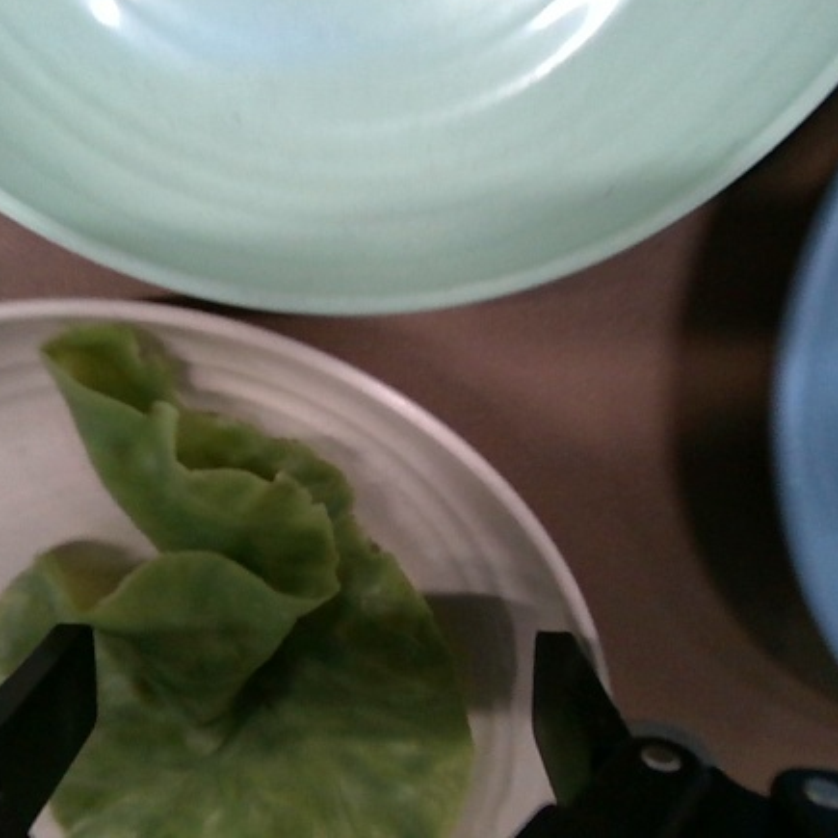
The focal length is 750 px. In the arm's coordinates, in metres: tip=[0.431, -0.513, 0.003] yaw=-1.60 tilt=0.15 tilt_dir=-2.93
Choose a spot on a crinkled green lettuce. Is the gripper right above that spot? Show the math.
Crinkled green lettuce: at (251, 665)
Going straight down, the gripper lands at: (315, 666)
Error right in the image ≈ -0.012 m
Error up in the image ≈ 0.011 m
Image right, in the arm's axes = (cos(yaw), sin(yaw)) = (cos(-1.60), sin(-1.60)) = (-0.029, -1.000)
Image up, in the arm's axes = (-sin(yaw), cos(yaw)) = (1.000, -0.029)
Move = error right × image right + error up × image up = -0.012 × (-0.029, -1.000) + 0.011 × (1.000, -0.029) = (0.011, 0.012) m
New position = tip + move = (0.431, -0.513) + (0.011, 0.012) = (0.442, -0.501) m
Distance to move = √(0.011² + 0.012²) = 0.016 m
Lined up (within 0.02 m)? 0.016 < 0.02, so yes
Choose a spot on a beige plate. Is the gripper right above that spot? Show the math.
Beige plate: at (482, 501)
Going straight down, the gripper lands at: (315, 666)
Error right in the image ≈ 0.033 m
Error up in the image ≈ 0.044 m
Image right, in the arm's axes = (cos(yaw), sin(yaw)) = (cos(-1.60), sin(-1.60)) = (-0.029, -1.000)
Image up, in the arm's axes = (-sin(yaw), cos(yaw)) = (1.000, -0.029)
Move = error right × image right + error up × image up = 0.033 × (-0.029, -1.000) + 0.044 × (1.000, -0.029) = (0.043, -0.034) m
New position = tip + move = (0.431, -0.513) + (0.043, -0.034) = (0.474, -0.547) m
Distance to move = √(0.043² + (-0.034)²) = 0.055 m
Lined up (within 0.02 m)? 0.055 ≥ 0.02, so no
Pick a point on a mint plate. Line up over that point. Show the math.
Mint plate: at (357, 85)
Going straight down, the gripper lands at: (315, 666)
Error right in the image ≈ 0.012 m
Error up in the image ≈ 0.119 m
Image right, in the arm's axes = (cos(yaw), sin(yaw)) = (cos(-1.60), sin(-1.60)) = (-0.029, -1.000)
Image up, in the arm's axes = (-sin(yaw), cos(yaw)) = (1.000, -0.029)
Move = error right × image right + error up × image up = 0.012 × (-0.029, -1.000) + 0.119 × (1.000, -0.029) = (0.119, -0.015) m
New position = tip + move = (0.431, -0.513) + (0.119, -0.015) = (0.550, -0.528) m
Distance to move = √(0.119² + (-0.015)²) = 0.120 m
Lined up to begin with (within 0.02 m)? 0.120 ≥ 0.02, so no
